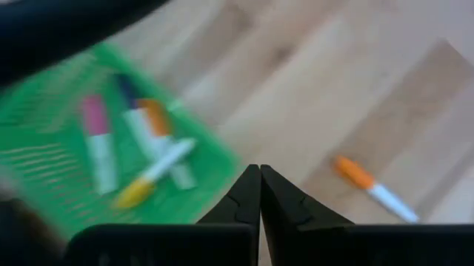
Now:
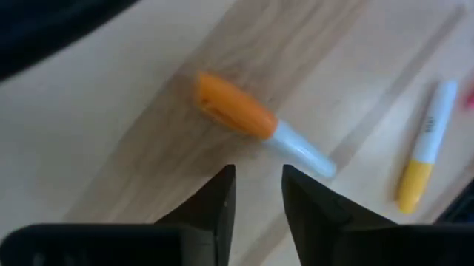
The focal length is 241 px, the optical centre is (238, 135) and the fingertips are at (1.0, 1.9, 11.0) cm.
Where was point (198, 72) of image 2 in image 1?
[336, 155]
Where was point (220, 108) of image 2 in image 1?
[346, 173]
